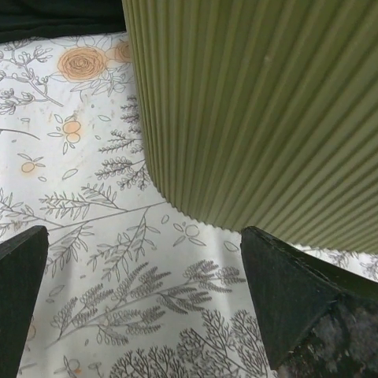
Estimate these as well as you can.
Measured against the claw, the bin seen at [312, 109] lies right.
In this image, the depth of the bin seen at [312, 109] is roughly 0.111 metres.
